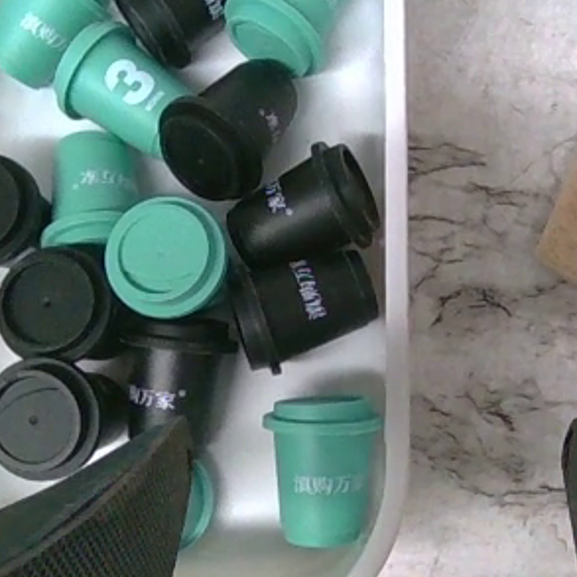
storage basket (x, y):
(386, 170)
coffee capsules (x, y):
(180, 249)
